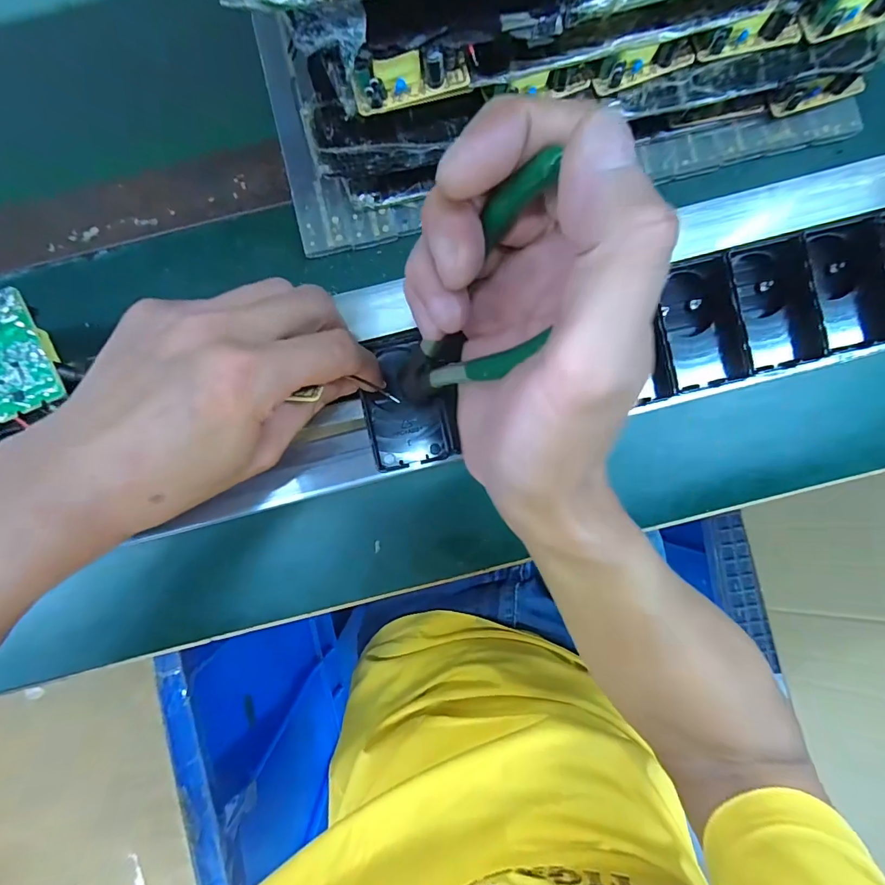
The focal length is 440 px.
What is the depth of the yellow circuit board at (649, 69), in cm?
26.5
